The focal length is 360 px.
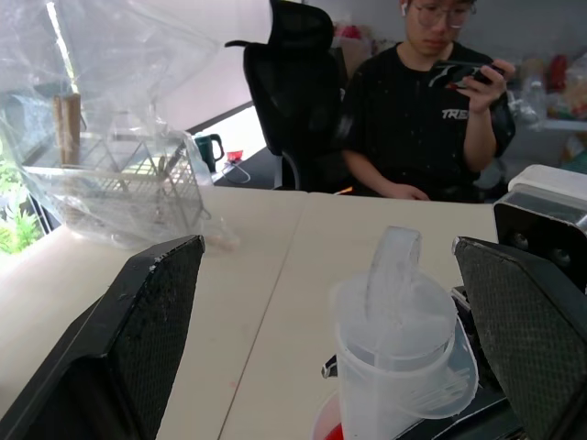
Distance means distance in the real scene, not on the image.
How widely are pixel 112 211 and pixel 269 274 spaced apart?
0.21 metres

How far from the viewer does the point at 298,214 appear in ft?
2.01

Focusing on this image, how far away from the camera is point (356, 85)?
1.12 metres

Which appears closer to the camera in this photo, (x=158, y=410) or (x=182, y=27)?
(x=158, y=410)

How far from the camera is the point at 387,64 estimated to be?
1.05 meters

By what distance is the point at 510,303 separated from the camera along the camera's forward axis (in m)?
0.08

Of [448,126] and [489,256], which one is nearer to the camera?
[489,256]

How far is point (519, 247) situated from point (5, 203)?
104.7 centimetres

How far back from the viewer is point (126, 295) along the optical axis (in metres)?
0.07

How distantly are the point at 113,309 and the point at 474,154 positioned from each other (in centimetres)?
110.2

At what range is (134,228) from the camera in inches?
18.43

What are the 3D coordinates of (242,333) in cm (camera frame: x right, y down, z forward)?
(-5.4, 11.7, 38.1)

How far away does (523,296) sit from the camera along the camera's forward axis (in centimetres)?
7.2

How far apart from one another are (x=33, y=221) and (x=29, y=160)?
23.69 inches

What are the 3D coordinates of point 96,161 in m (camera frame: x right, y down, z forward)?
(-0.229, -0.070, 0.417)

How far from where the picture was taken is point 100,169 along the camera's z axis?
1.382 feet

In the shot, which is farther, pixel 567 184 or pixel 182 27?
pixel 182 27

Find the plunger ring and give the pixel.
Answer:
[391, 265]
